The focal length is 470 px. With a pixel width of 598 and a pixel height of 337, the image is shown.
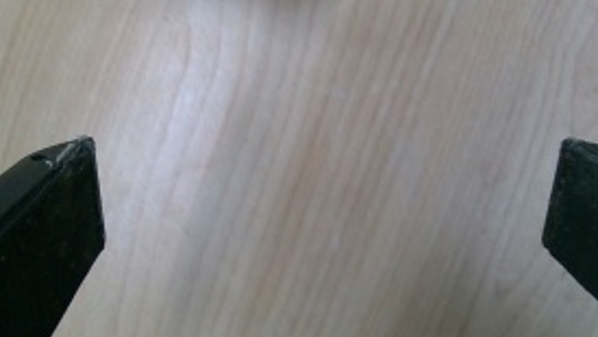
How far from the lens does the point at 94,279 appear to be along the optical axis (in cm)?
17.0

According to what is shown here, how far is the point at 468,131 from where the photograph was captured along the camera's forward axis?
6.12 inches

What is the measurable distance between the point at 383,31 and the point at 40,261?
11.9cm

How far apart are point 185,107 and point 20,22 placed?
6.3cm

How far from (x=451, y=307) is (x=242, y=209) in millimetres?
80

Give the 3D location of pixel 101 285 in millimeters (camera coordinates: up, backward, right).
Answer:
(-43, -170, -73)

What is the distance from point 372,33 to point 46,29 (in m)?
0.109

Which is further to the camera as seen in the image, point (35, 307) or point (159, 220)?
point (159, 220)

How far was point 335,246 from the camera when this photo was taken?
0.542 feet

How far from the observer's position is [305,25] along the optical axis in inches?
5.89

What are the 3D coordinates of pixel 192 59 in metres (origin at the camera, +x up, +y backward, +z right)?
(0.036, -0.153, -0.035)

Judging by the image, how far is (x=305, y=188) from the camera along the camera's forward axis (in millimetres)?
161

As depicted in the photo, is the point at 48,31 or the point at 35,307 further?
the point at 48,31

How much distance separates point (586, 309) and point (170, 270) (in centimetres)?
14.5

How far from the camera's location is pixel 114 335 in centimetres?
17.5

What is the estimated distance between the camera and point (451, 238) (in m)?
0.164

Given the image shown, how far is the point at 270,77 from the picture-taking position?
0.153 metres

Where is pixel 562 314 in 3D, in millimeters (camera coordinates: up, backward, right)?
(-50, -169, 90)

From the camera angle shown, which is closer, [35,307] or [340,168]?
[35,307]

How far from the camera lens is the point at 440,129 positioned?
15.5 cm

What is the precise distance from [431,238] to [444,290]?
20mm
